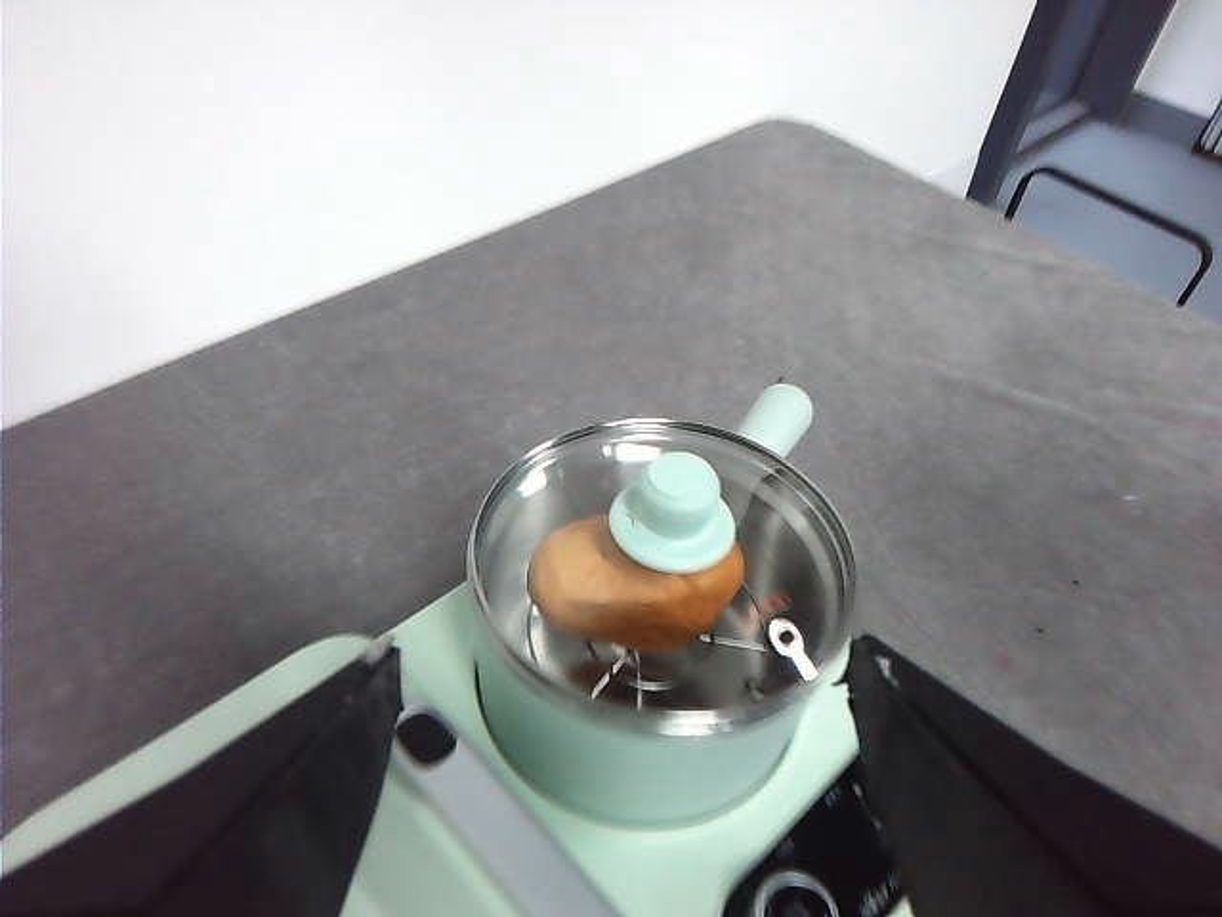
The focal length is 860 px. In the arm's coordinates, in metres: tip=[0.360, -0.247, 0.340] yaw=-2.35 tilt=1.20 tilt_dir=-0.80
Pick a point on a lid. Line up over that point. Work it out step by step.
Lid: at (669, 512)
Spot straight below the gripper: below the picture
Offset right in the picture ≈ 0.022 m
Offset up in the picture ≈ 0.160 m
Picture right, in the arm's axes = (cos(yaw), sin(yaw)) = (cos(-2.35), sin(-2.35)) = (-0.703, -0.711)
Picture up, in the arm's axes = (-sin(yaw), cos(yaw)) = (0.711, -0.703)
Move = offset right × picture right + offset up × picture up = 0.022 × (-0.703, -0.711) + 0.160 × (0.711, -0.703) = (0.098, -0.128) m
Goal = tip + move = (0.360, -0.247) + (0.098, -0.128) = (0.458, -0.375) m
Length of the move = √(0.098² + (-0.128)²) = 0.161 m
Lined up already (within 0.02 m)? 0.161 ≥ 0.02, so no
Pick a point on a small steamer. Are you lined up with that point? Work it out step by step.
Small steamer: at (661, 734)
Spot straight below the gripper: below the picture
Offset right in the picture ≈ 0.020 m
Offset up in the picture ≈ 0.090 m
Picture right, in the arm's axes = (cos(yaw), sin(yaw)) = (cos(-2.35), sin(-2.35)) = (-0.703, -0.711)
Picture up, in the arm's axes = (-sin(yaw), cos(yaw)) = (0.711, -0.703)
Move = offset right × picture right + offset up × picture up = 0.020 × (-0.703, -0.711) + 0.090 × (0.711, -0.703) = (0.050, -0.077) m
Goal = tip + move = (0.360, -0.247) + (0.050, -0.077) = (0.410, -0.324) m
Length of the move = √(0.050² + (-0.077)²) = 0.092 m
Lined up (within 0.02 m)? 0.092 ≥ 0.02, so no
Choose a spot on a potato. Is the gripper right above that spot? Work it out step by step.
Potato: at (615, 589)
Spot straight below the gripper: below the picture
Offset right in the picture ≈ 0.004 m
Offset up in the picture ≈ 0.156 m
Picture right, in the arm's axes = (cos(yaw), sin(yaw)) = (cos(-2.35), sin(-2.35)) = (-0.703, -0.711)
Picture up, in the arm's axes = (-sin(yaw), cos(yaw)) = (0.711, -0.703)
Move = offset right × picture right + offset up × picture up = 0.004 × (-0.703, -0.711) + 0.156 × (0.711, -0.703) = (0.108, -0.113) m
Goal = tip + move = (0.360, -0.247) + (0.108, -0.113) = (0.468, -0.360) m
Length of the move = √(0.108² + (-0.113)²) = 0.156 m
Lined up (within 0.02 m)? 0.156 ≥ 0.02, so no
